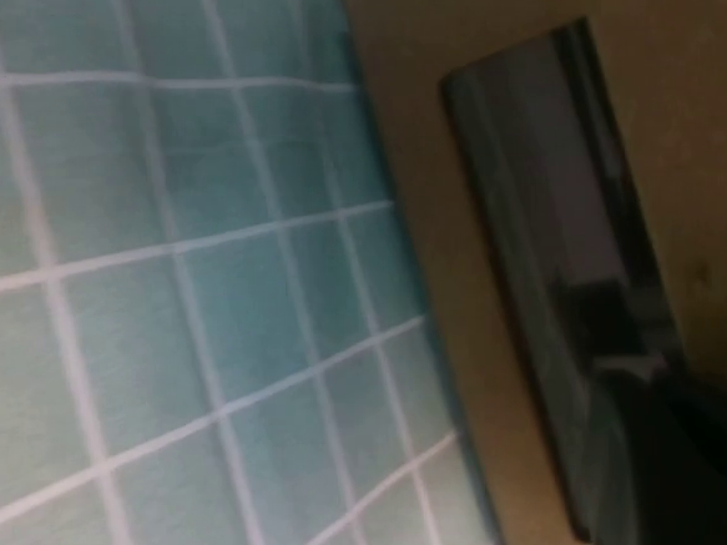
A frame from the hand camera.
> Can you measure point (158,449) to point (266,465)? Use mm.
41
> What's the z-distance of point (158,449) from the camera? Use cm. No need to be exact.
21
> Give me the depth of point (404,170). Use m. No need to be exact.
0.29
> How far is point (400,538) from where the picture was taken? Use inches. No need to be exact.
11
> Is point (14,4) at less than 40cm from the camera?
Yes.
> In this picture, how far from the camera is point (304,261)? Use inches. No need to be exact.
11
